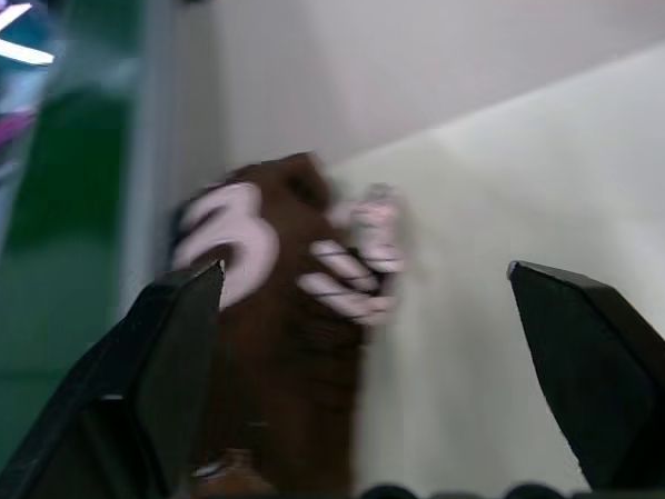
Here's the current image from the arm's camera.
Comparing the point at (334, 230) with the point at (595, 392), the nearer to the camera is the point at (595, 392).
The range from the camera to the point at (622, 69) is 180 millimeters.
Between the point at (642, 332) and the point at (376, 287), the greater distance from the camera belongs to the point at (376, 287).
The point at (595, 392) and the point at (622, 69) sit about 164 millimeters from each other.
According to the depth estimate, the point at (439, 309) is 156 millimeters from the camera.
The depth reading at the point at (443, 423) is 136 millimeters.
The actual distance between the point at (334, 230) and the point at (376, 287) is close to 26 millimeters.
